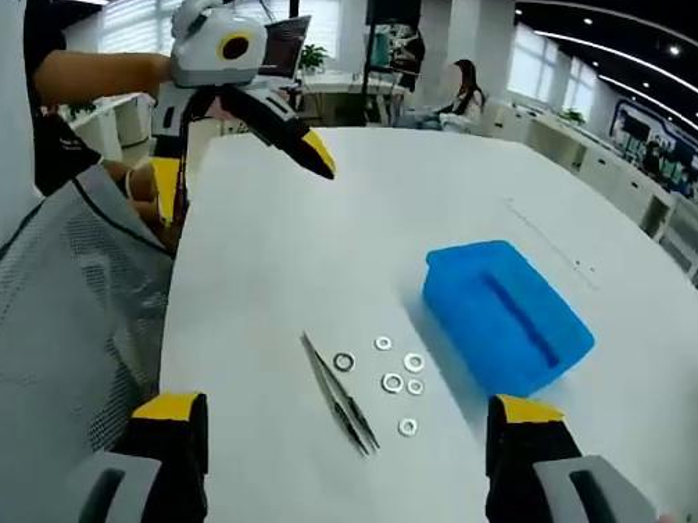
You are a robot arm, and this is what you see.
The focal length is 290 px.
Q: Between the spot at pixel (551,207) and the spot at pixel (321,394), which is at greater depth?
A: The spot at pixel (551,207)
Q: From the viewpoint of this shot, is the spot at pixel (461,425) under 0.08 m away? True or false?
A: False
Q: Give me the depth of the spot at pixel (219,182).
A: 0.489 m
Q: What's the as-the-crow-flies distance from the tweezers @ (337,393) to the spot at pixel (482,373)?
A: 0.124 m
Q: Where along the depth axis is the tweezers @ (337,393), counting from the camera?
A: 0.217 m
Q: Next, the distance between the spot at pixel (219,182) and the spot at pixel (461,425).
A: 0.519 m
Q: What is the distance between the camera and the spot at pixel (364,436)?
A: 0.190 m
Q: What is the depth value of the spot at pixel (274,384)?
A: 0.217 m
